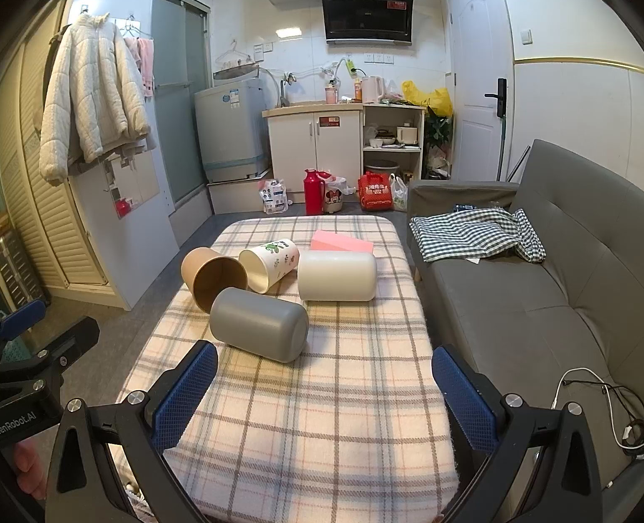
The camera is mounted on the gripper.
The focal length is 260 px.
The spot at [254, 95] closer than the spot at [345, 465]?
no

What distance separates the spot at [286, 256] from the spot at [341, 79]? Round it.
2.1 m

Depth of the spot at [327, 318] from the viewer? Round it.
0.3 m

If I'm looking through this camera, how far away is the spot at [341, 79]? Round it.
1.8 m

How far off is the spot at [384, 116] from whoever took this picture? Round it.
1.8 m

